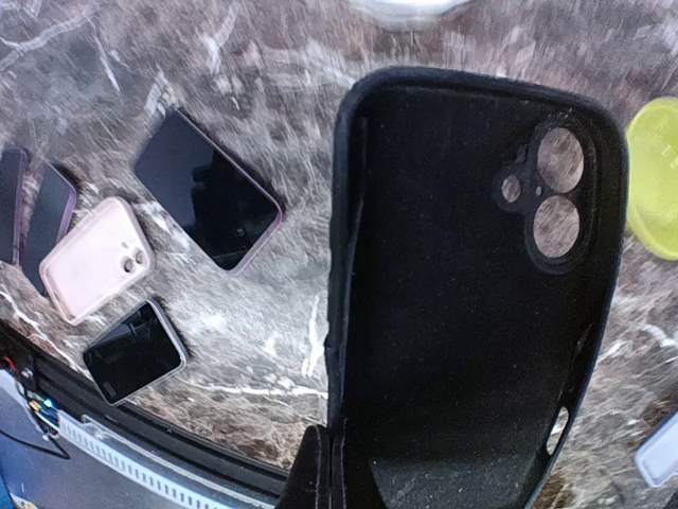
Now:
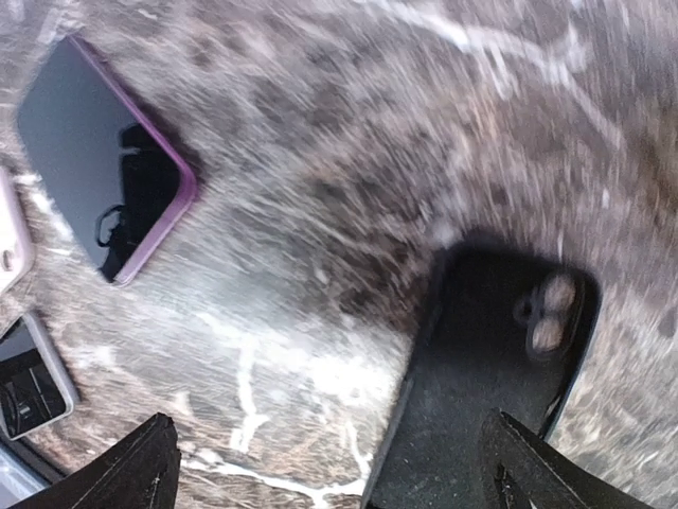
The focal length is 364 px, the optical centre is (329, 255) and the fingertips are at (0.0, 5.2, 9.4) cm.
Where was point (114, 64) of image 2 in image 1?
[217, 134]
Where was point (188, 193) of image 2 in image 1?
[279, 217]
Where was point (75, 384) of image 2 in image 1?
[186, 346]
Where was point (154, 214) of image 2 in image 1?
[259, 229]
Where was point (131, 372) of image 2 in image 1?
[233, 331]
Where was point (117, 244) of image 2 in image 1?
[231, 247]
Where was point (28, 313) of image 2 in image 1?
[148, 299]
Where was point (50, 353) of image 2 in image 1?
[167, 325]
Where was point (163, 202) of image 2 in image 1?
[265, 222]
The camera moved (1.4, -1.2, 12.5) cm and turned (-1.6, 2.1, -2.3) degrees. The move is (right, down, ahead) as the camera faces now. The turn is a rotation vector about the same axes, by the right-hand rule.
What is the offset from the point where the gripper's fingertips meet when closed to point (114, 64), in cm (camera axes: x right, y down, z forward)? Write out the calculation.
Same point in image 1: (217, 134)
Lens distortion: too large to triangulate
Estimated depth ≈ 15.0 cm
Right of the camera ≈ -11.3 cm
Down from the camera ≈ -10.0 cm
Offset = (right, down, depth) − fingertips = (-11.3, -10.0, 15.0) − (0.0, 5.2, 9.4) = (-11.3, -15.2, 5.6) cm
Between the fingers? no
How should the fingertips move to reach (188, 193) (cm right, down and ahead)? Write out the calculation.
Same point in image 1: (279, 217)
Lens distortion: too large to triangulate
Estimated depth ≈ 14.3 cm
Right of the camera ≈ -5.9 cm
Down from the camera ≈ -2.6 cm
Offset = (right, down, depth) − fingertips = (-5.9, -2.6, 14.3) − (0.0, 5.2, 9.4) = (-5.9, -7.8, 4.9) cm
Between the fingers? no
